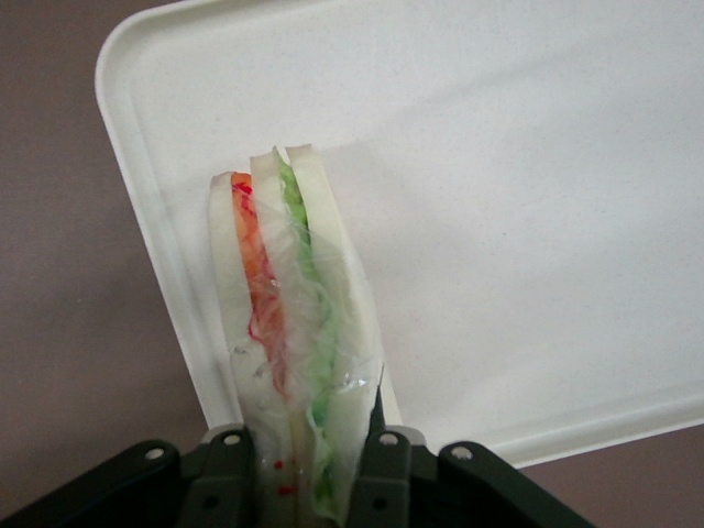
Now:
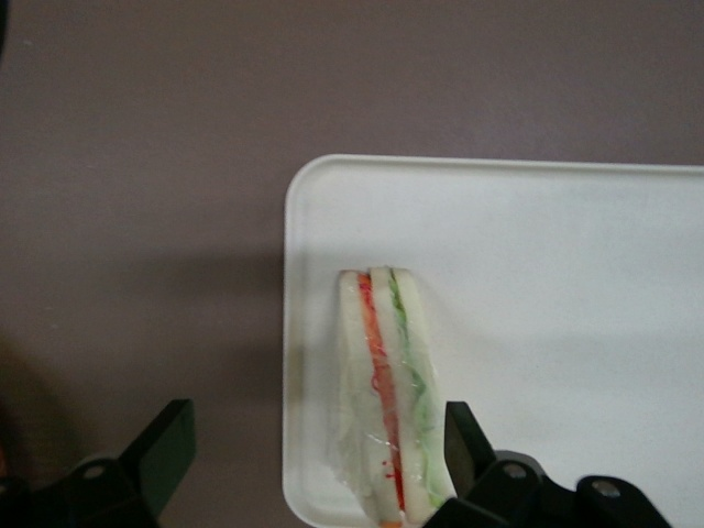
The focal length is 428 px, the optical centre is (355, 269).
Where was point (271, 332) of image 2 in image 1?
[151, 294]
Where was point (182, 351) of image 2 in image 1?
[42, 357]
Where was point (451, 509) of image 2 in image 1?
on the gripper
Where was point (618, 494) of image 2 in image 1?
on the gripper
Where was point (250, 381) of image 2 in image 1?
[147, 366]
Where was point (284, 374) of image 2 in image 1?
[185, 343]
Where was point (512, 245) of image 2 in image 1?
[425, 79]
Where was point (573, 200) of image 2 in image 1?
out of view
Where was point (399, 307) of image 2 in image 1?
[296, 200]
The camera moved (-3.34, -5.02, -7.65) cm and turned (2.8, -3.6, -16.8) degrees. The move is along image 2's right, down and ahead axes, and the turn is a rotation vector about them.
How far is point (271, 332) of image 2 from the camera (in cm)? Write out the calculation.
In image 1: (151, 294)
Lens distortion: small
Corrected for the turn = (151, 294) rotated by (-2.8, 3.6, 16.8) degrees = (181, 259)
Disparity in x = 181 − 271 = -90 px
Pixels from centre = 181 − 355 = -174 px
Depth = (focal length × move right − pixels from centre × move ahead) / disparity = (428 × (-3.34) − (-174) × (-7.65)) / (-90) = (-1429.52 − 1331.1) / (-90) = -2760.62 / (-90) = 30.7 cm
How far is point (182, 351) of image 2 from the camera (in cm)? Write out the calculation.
In image 1: (42, 357)
Lens distortion: small
Corrected for the turn = (42, 357) rotated by (-2.8, 3.6, 16.8) degrees = (65, 287)
Disparity in x = 65 − 182 = -117 px
Pixels from centre = 65 − 355 = -290 px
Depth = (focal length × move right − pixels from centre × move ahead) / disparity = (428 × (-3.34) − (-290) × (-7.65)) / (-117) = (-1429.52 − 2218.5) / (-117) = -3648.02 / (-117) = 31.2 cm
